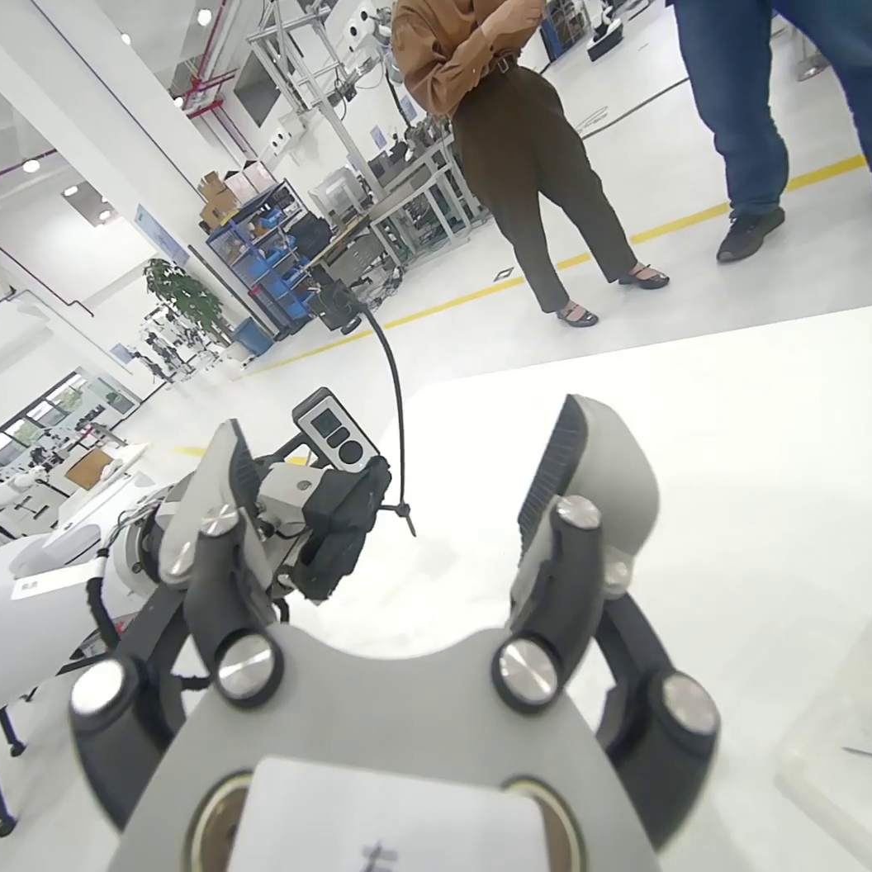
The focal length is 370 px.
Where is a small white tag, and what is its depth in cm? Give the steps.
Pixel: (310, 816)
Edge pixels: (243, 814), (540, 814)
Size in the image = 540 − 243 = 297 px
Actual size ≈ 3.4 cm
Distance = focal length × actual size / size in the image = 370 × 3.4 / 297 = 4.2 cm
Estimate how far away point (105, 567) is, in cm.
20.7
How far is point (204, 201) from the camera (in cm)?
440.2
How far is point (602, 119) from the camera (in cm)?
337.8
